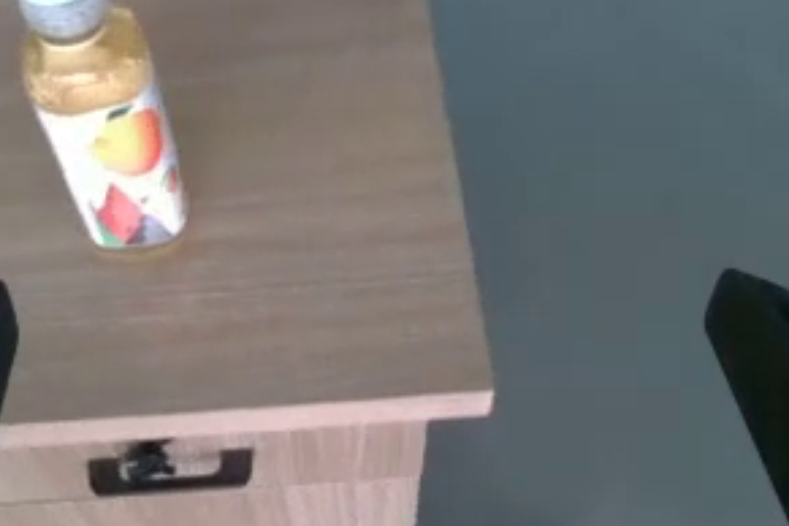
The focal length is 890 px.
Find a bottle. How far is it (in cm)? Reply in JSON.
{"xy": [93, 96], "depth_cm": 42.5}
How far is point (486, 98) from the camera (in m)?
1.561
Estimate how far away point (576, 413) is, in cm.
124.0
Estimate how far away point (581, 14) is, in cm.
164.7
